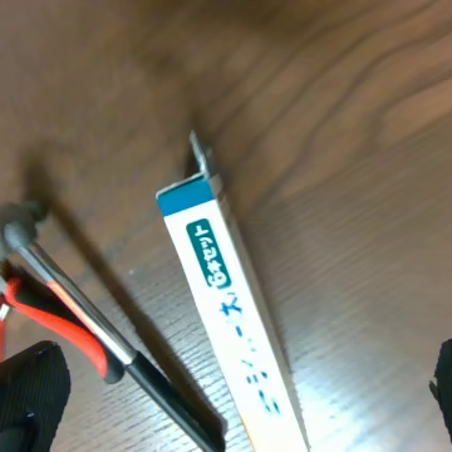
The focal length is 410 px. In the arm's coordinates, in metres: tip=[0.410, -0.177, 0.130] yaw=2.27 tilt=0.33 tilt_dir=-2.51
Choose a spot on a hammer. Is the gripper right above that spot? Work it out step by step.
Hammer: pixel (86, 315)
Going straight down, the gripper lands at: (240, 295)
Gap right in the image ≈ -0.081 m
Gap up in the image ≈ -0.025 m
Image right, in the arm's axes = (cos(yaw), sin(yaw)) = (cos(2.27), sin(2.27)) = (-0.644, 0.765)
Image up, in the arm's axes = (-sin(yaw), cos(yaw)) = (-0.765, -0.644)
Move = gap right * image right + gap up * image up = -0.081 * (-0.644, 0.765) + (-0.025) * (-0.765, -0.644) = (0.071, -0.046) m
New position = tip + move = (0.410, -0.177) + (0.071, -0.046) = (0.481, -0.223) m
Distance to move = sqrt(0.071^2 + (-0.046)^2) = 0.085 m
Lined up (within 0.02 m)? 0.085 >= 0.02, so no
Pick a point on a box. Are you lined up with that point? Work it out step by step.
Box: pixel (229, 315)
Going straight down, the gripper lands at: (240, 295)
Gap right in the image ≈ -0.005 m
Gap up in the image ≈ -0.009 m
Image right, in the arm's axes = (cos(yaw), sin(yaw)) = (cos(2.27), sin(2.27)) = (-0.644, 0.765)
Image up, in the arm's axes = (-sin(yaw), cos(yaw)) = (-0.765, -0.644)
Move = gap right * image right + gap up * image up = -0.005 * (-0.644, 0.765) + (-0.009) * (-0.765, -0.644) = (0.010, 0.002) m
New position = tip + move = (0.410, -0.177) + (0.010, 0.002) = (0.420, -0.175) m
Distance to move = sqrt(0.010^2 + 0.002^2) = 0.010 m
Lined up (within 0.02 m)? 0.010 < 0.02, so yes
